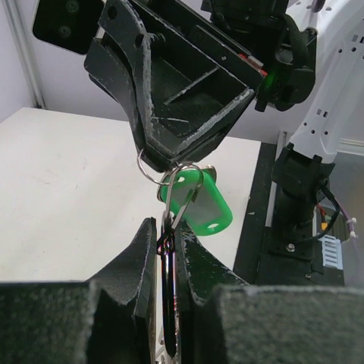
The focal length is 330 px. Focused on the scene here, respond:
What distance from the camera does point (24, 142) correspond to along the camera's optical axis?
2.671 feet

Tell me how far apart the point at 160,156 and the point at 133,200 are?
52.5 centimetres

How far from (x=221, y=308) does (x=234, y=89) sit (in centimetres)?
16.7

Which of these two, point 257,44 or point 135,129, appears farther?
point 257,44

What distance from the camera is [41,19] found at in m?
0.217

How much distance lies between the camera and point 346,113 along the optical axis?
1.500 feet

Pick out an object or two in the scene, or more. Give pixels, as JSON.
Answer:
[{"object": "keyring", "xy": [178, 184]}, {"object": "green key", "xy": [199, 205]}]

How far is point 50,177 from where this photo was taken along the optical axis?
0.708 m

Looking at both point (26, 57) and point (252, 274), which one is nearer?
point (252, 274)

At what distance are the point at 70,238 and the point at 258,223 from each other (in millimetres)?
338

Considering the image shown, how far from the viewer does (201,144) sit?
6.59 inches

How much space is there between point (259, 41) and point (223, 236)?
36.7cm

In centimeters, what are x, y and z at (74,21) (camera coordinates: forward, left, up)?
(22.4, 7.4, 11.0)

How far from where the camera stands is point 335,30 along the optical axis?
0.337 metres

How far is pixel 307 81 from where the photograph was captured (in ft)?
0.982

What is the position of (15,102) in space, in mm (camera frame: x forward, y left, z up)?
(929, 479, 227)

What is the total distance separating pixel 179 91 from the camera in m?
0.176

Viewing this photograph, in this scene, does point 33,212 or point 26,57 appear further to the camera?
point 26,57
